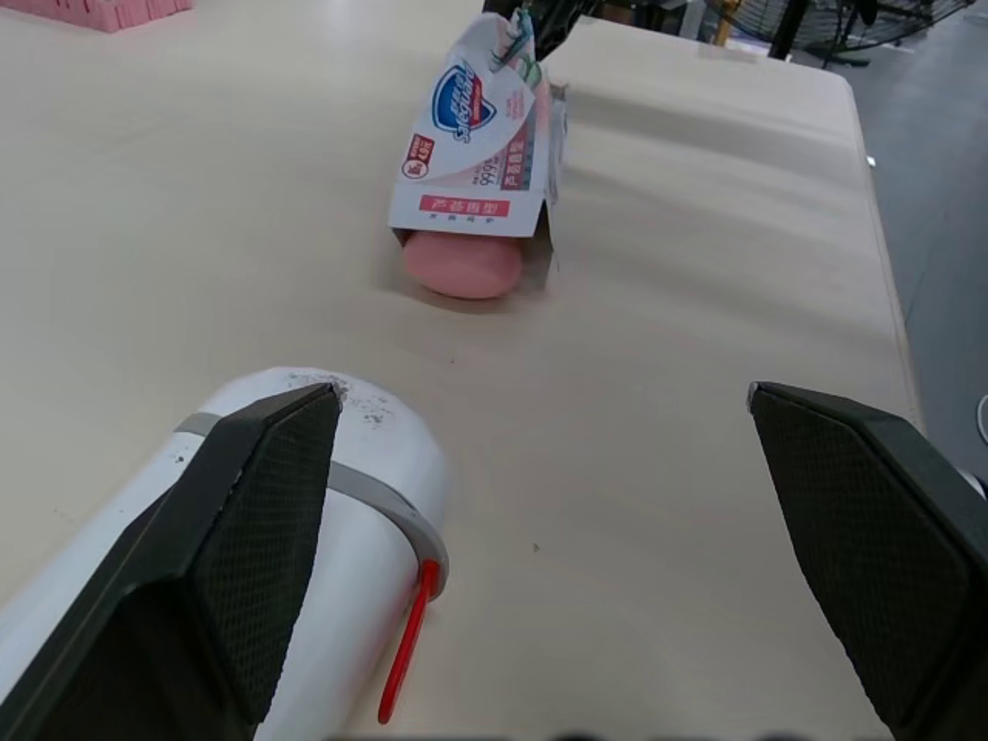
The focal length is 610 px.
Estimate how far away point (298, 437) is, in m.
0.08
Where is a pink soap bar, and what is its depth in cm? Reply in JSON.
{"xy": [465, 267], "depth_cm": 22.9}
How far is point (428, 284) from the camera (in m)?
0.24
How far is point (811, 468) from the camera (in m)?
0.09
